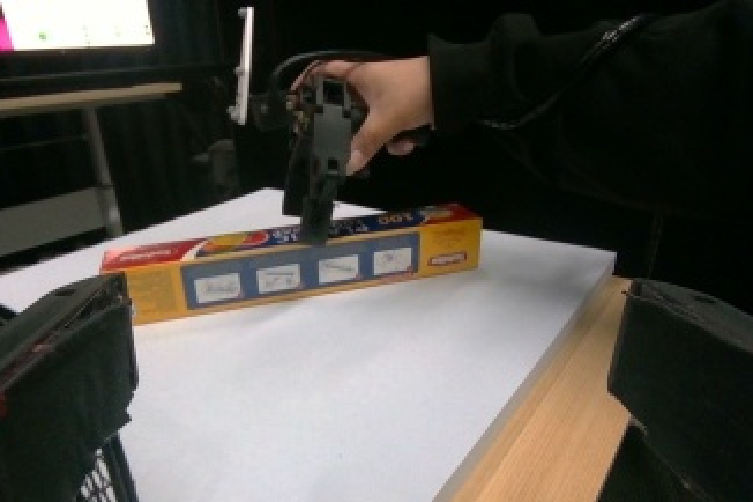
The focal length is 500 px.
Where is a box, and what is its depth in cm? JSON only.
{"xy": [209, 274], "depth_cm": 42.1}
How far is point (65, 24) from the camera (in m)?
1.64
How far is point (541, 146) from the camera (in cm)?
37.5
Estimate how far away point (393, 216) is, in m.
0.49
